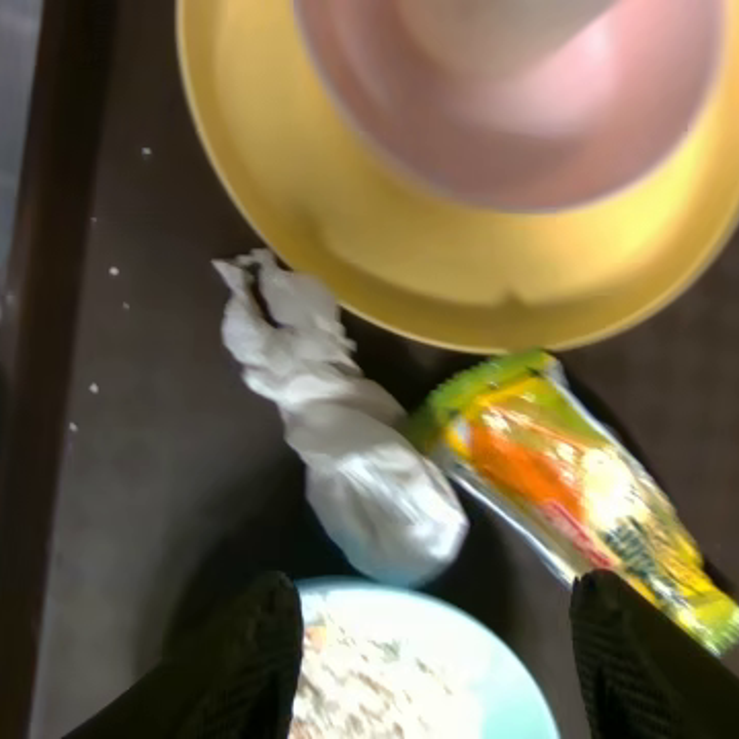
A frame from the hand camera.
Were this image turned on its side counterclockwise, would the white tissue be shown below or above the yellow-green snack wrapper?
Below.
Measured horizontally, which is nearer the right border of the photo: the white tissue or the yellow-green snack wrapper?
The yellow-green snack wrapper.
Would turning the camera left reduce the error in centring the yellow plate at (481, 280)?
No.
